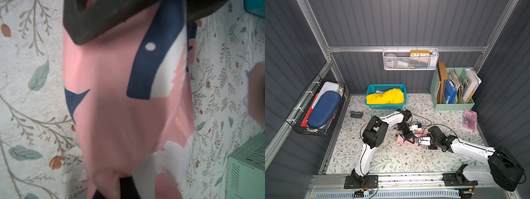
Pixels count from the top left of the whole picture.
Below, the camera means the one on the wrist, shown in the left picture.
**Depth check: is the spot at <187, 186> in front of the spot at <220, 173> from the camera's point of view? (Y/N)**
Y

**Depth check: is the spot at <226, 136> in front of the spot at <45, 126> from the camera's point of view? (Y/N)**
N

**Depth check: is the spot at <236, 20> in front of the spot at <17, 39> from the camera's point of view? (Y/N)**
N

